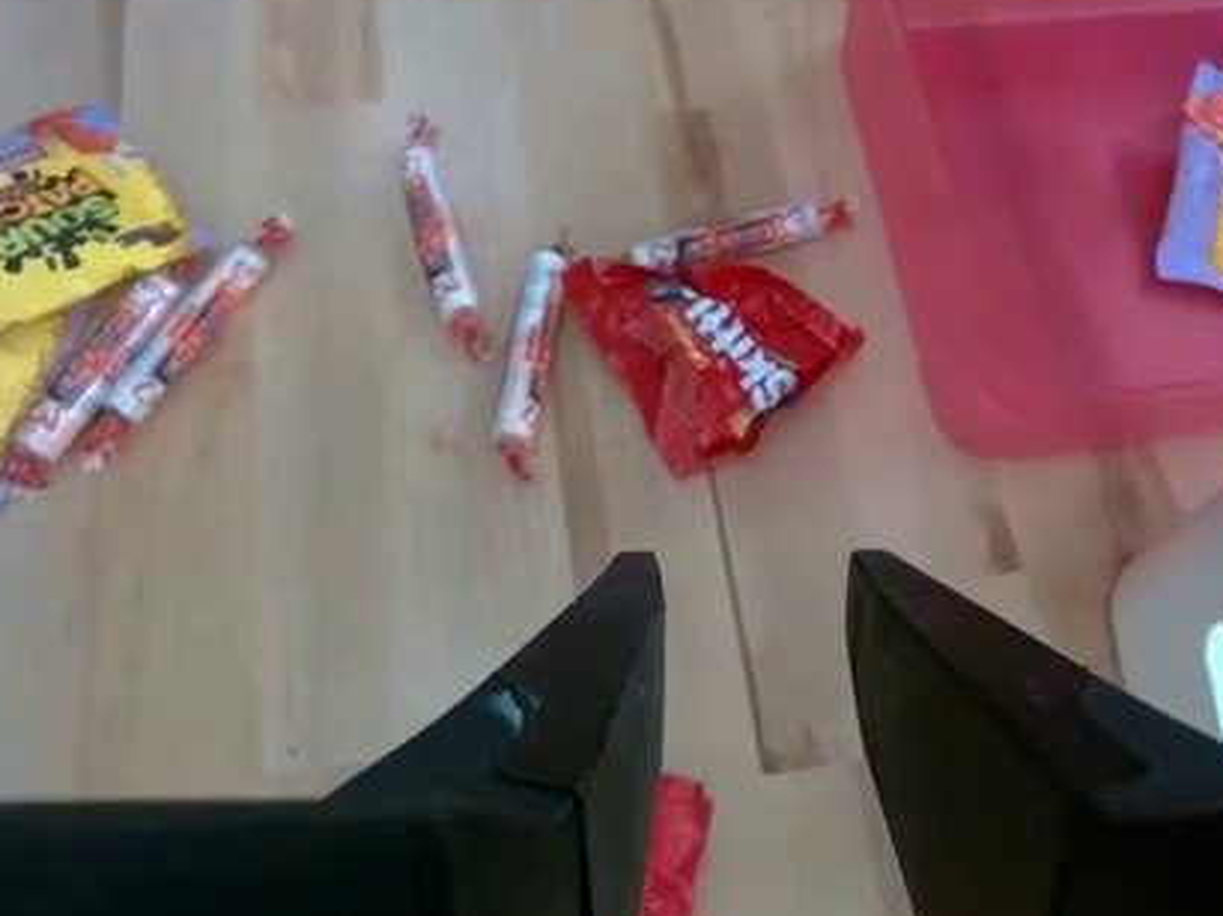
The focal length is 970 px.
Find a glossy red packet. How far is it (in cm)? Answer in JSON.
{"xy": [714, 338], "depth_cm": 28.6}
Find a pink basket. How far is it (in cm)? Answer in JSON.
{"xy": [1039, 13], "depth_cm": 36.6}
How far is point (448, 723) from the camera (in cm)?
6.8
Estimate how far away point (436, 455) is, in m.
0.289
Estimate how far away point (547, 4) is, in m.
0.352
